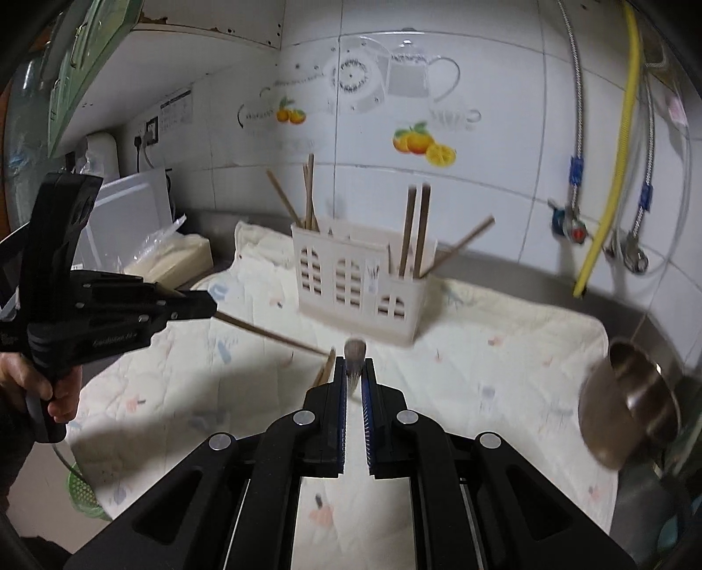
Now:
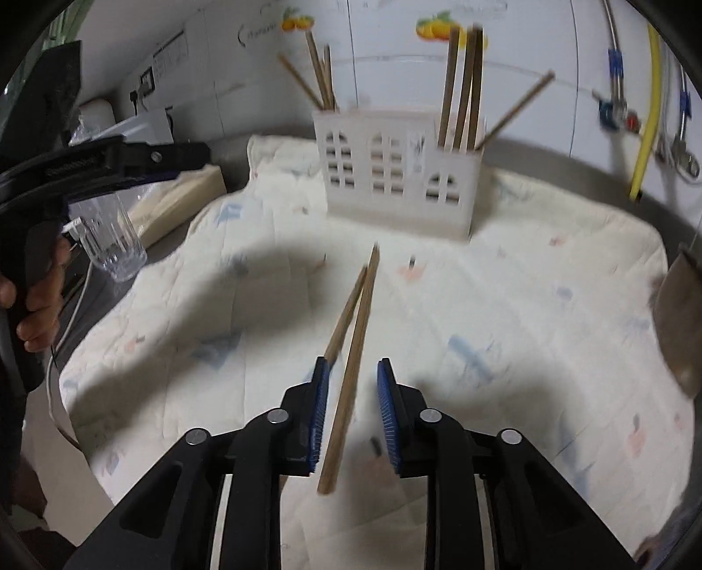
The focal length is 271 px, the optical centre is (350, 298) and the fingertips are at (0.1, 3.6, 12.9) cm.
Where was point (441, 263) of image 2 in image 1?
[385, 365]
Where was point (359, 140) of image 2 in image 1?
[328, 259]
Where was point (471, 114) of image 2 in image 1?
[417, 252]
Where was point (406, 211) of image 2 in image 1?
[361, 320]
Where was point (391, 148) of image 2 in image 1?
[352, 271]
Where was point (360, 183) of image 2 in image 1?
[326, 293]
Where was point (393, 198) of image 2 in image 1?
[351, 309]
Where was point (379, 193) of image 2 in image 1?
[340, 303]
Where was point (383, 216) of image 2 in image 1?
[342, 321]
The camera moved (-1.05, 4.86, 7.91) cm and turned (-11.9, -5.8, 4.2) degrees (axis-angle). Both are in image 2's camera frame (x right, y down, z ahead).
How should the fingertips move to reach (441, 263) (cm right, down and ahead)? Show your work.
Same point in image 1: (385, 365)
Lens distortion: too large to triangulate
Estimated depth ≈ 26.1 cm
Right of the camera ≈ 9.2 cm
Down from the camera ≈ -3.5 cm
From the fingertips = (right, down, depth) - fingertips = (9.2, -3.5, 26.1) - (0.1, 3.6, 12.9) = (9.1, -7.1, 13.2) cm
Between the fingers? no
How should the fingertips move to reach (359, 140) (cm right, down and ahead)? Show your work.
Same point in image 1: (328, 259)
Lens distortion: too large to triangulate
Estimated depth ≈ 25.5 cm
Right of the camera ≈ 1.0 cm
Down from the camera ≈ -17.0 cm
From the fingertips = (right, down, depth) - fingertips = (1.0, -17.0, 25.5) - (0.1, 3.6, 12.9) = (0.9, -20.6, 12.6) cm
Between the fingers? no
